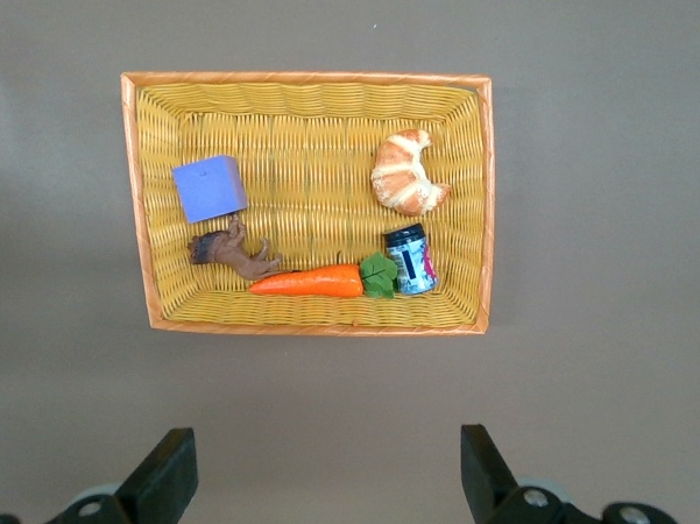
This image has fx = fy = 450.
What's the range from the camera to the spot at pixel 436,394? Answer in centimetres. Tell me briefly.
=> Looking through the camera, the spot at pixel 436,394 is about 58.7 centimetres away.
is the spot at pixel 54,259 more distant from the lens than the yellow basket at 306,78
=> Yes
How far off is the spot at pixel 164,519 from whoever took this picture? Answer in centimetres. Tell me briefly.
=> In this image, the depth of the spot at pixel 164,519 is roughly 12.4 centimetres.
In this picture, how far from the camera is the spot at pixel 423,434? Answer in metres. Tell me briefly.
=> From where the picture was taken, the spot at pixel 423,434 is about 0.596 metres away.
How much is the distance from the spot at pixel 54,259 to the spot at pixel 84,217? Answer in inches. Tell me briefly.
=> The distance from the spot at pixel 54,259 to the spot at pixel 84,217 is 2.7 inches.
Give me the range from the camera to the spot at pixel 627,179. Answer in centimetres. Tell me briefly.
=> Looking through the camera, the spot at pixel 627,179 is about 53.9 centimetres away.
